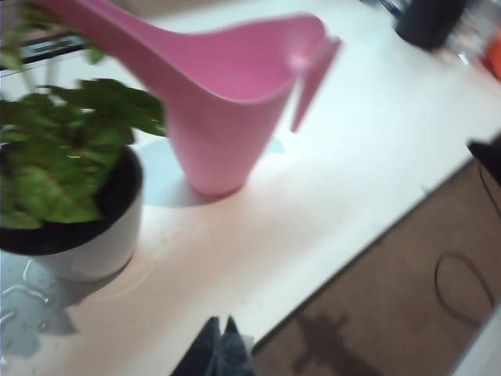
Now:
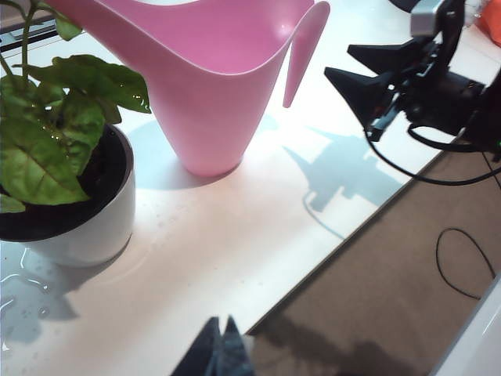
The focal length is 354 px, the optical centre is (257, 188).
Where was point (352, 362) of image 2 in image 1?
out of view
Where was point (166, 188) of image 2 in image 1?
[171, 206]
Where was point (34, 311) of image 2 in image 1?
[34, 324]
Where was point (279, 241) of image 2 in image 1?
[282, 262]
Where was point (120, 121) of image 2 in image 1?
[132, 141]
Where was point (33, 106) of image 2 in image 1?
[54, 125]
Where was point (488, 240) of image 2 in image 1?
[486, 266]
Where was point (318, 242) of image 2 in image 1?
[320, 265]
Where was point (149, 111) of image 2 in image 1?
[164, 134]
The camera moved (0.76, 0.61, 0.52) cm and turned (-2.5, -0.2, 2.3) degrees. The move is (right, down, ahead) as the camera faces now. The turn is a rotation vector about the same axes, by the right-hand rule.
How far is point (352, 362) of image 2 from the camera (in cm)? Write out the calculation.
In image 1: out of view, so can't triangulate
Estimated depth ≈ 96.0 cm
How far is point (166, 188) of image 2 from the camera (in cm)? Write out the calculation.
In image 1: (171, 206)
Lens distortion: small
Without the rotation = (171, 206) rotated by (2.5, 0.2, -2.3) degrees = (173, 194)
Disparity in x = 173 − 166 = 7 px, too small to triangulate
Estimated depth ≈ 46.0 cm
